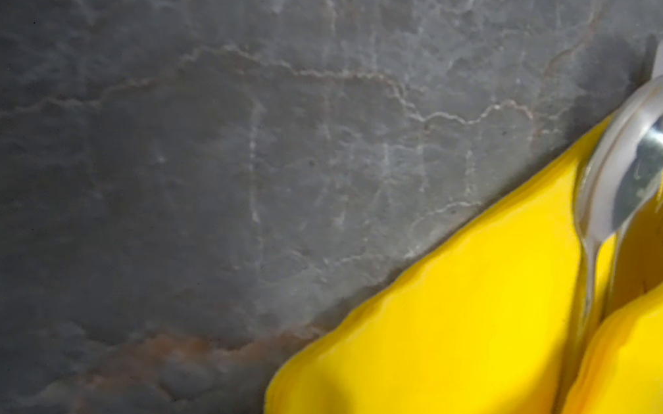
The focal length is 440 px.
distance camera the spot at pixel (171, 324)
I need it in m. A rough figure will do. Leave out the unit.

0.08

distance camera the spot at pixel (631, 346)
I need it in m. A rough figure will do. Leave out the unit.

0.13

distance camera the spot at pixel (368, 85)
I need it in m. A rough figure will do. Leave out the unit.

0.10

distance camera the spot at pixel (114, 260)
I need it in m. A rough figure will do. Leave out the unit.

0.08

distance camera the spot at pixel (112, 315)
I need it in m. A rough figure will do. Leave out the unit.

0.08

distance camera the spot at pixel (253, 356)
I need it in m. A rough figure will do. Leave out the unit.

0.09

